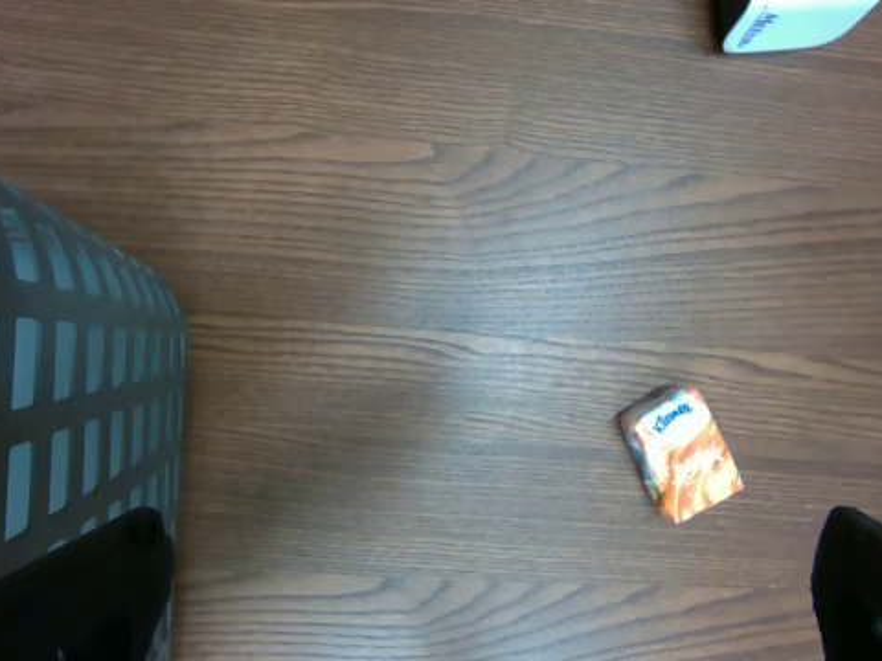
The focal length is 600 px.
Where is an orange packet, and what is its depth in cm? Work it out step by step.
Location: (682, 456)
Endpoints: (650, 395), (706, 506)
Size in the image = sqrt((706 - 650)^2 + (506 - 395)^2) = 124 px
True size ≈ 7.8 cm
Distance from the camera = focal length * true size / size in the image = 600 * 7.8 / 124 = 37.7 cm
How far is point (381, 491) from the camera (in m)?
0.39
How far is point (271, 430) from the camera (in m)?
0.38
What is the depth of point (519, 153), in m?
0.40
